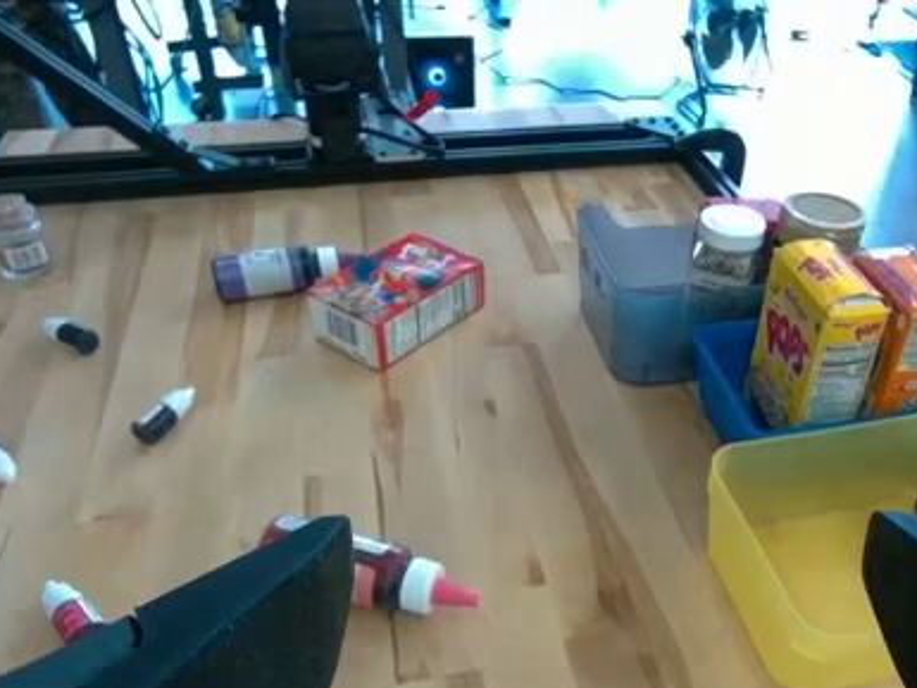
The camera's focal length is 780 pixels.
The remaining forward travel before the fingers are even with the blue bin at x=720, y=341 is 42 centimeters.
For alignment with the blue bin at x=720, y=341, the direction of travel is right.
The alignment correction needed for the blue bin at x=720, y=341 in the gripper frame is 10 centimeters right and 8 centimeters down.
